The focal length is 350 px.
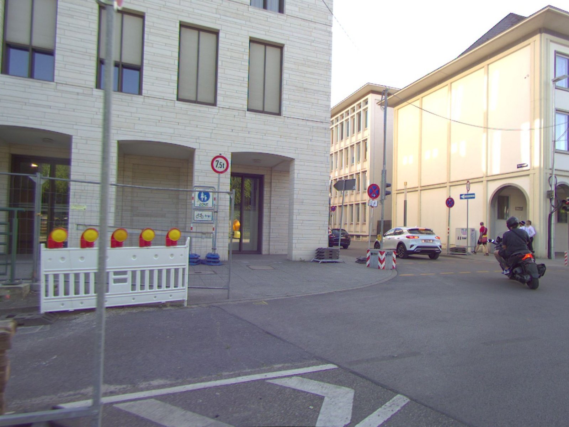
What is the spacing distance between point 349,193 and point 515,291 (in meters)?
32.1

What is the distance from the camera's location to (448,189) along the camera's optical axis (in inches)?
908

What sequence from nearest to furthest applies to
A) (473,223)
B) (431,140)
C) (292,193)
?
(292,193) < (473,223) < (431,140)

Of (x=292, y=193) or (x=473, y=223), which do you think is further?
(x=473, y=223)

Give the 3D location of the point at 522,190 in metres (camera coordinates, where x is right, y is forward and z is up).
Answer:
(12.49, 18.29, 1.17)

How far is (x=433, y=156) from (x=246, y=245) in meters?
15.8

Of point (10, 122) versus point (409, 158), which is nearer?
point (10, 122)

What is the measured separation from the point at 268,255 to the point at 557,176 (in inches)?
630

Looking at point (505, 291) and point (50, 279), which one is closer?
point (50, 279)

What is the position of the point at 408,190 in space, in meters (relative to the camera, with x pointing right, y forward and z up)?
(9.49, 26.86, 1.73)

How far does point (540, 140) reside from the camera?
693 inches

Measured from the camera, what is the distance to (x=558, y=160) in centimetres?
1821

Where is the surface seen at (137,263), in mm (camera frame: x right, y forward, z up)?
(-2402, 5724, -787)

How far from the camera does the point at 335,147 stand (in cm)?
4253

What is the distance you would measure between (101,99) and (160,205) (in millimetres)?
12801

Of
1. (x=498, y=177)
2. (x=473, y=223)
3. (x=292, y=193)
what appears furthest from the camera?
(x=473, y=223)

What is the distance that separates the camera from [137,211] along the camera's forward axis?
13891mm

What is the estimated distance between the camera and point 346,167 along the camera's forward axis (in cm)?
4020

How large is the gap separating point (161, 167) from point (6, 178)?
516cm

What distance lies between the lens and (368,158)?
35.9 meters

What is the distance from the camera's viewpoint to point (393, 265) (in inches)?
480

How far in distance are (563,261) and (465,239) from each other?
20.8ft

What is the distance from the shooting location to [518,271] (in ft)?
26.7
